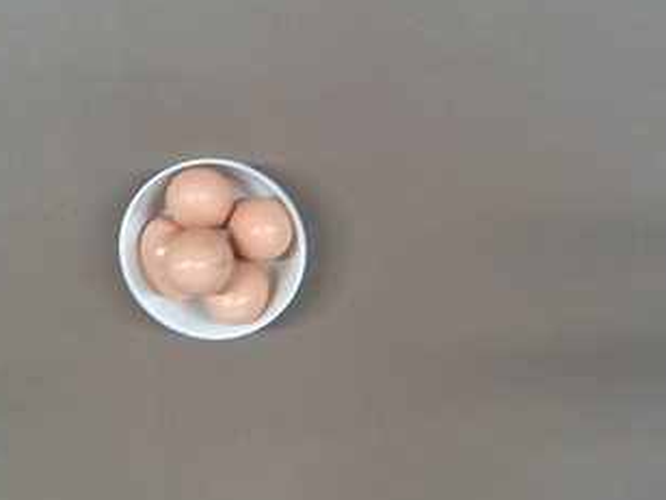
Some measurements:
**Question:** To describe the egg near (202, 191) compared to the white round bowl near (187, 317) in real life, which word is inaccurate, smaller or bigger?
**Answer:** Bigger.

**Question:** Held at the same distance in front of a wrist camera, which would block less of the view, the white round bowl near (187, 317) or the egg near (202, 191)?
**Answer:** The egg.

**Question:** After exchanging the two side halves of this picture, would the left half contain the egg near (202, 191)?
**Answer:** No.

